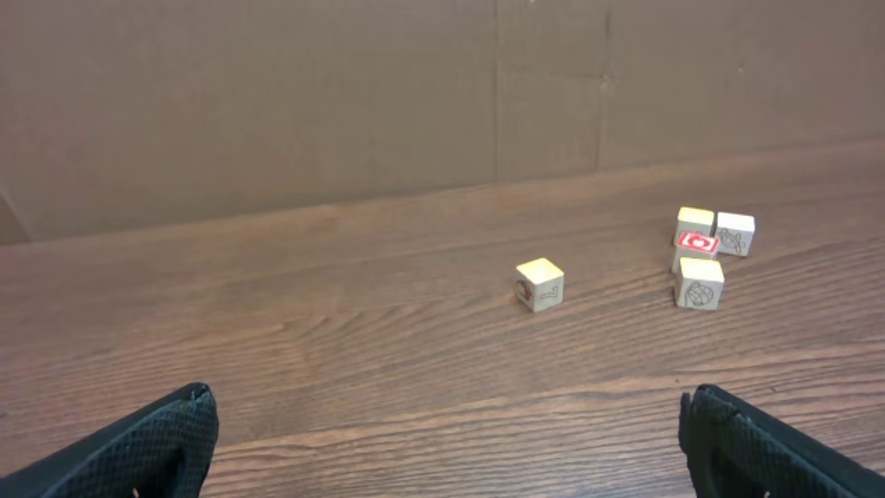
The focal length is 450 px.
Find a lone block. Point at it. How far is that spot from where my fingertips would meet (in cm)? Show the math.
Where the fingertips would meet: pixel (439, 409), depth ≈ 9.5 cm
Lone block: pixel (538, 285), depth ≈ 36.7 cm
Forward = object depth − fingertip depth = 36.7 − 9.5 = 27.2 cm
Right of the fingertips ≈ 7.8 cm
Down from the fingertips ≈ -0.5 cm
Total distance = √(forward² + right² + down²) = √(27.2² + 7.8² + (-0.5)²) = 28.3 cm
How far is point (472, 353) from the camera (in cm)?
34.4
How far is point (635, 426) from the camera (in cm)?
27.8
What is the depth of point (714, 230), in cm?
43.8
